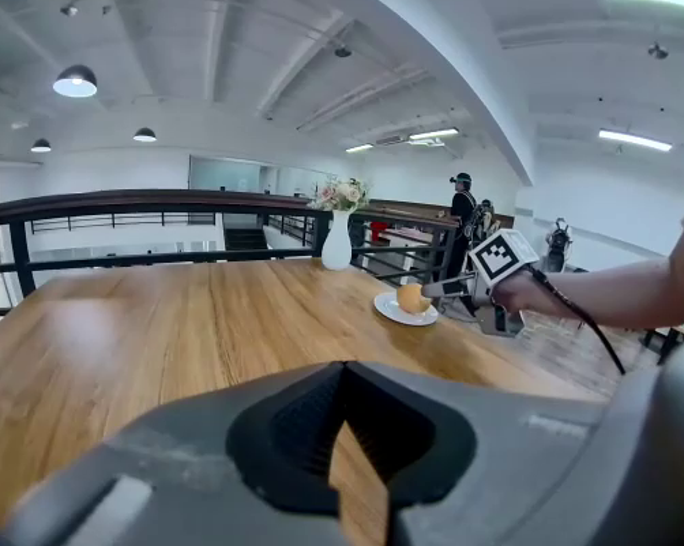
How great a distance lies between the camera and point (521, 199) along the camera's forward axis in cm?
359.8

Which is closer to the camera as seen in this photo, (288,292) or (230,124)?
(288,292)

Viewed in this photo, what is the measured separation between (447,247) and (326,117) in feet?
17.252

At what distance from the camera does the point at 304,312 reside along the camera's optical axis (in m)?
0.448

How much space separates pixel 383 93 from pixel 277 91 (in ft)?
8.039

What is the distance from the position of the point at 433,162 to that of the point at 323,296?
5917 millimetres

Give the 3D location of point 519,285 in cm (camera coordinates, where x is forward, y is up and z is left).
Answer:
(26.7, -2.4, -27.5)

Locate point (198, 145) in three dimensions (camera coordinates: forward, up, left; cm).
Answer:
(468.1, 372.9, 425.5)

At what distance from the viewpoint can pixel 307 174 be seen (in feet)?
21.348

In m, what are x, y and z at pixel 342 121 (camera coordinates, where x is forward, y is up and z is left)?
(5.097, 4.366, -0.041)

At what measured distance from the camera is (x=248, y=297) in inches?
18.40

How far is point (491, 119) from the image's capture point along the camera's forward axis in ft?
5.102

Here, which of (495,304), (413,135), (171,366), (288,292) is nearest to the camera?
(171,366)

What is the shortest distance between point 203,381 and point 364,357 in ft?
0.812

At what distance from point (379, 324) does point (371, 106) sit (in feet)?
17.710

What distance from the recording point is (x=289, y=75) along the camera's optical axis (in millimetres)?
3020

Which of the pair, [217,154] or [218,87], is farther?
[217,154]

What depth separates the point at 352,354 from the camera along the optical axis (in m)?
0.345

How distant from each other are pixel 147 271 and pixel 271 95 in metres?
5.550

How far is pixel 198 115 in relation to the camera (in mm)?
4160

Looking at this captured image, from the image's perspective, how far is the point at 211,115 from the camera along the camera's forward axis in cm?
437.1

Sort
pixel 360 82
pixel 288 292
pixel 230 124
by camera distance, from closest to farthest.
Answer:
1. pixel 288 292
2. pixel 360 82
3. pixel 230 124

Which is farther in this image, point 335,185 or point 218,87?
point 218,87
